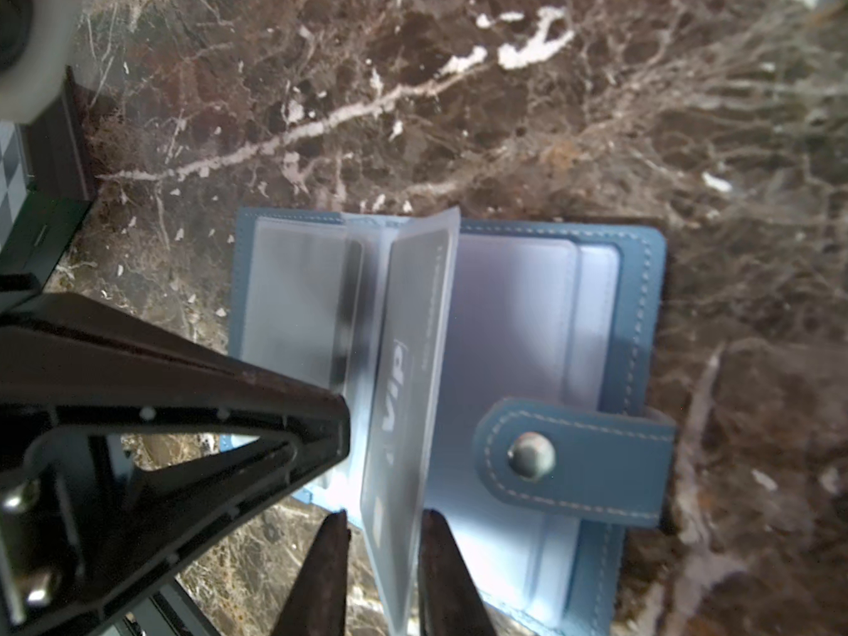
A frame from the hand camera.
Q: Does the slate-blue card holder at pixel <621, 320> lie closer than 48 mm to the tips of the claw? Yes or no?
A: no
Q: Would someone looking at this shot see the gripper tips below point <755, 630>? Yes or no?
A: no
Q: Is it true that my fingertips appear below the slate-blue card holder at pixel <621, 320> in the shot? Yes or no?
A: yes
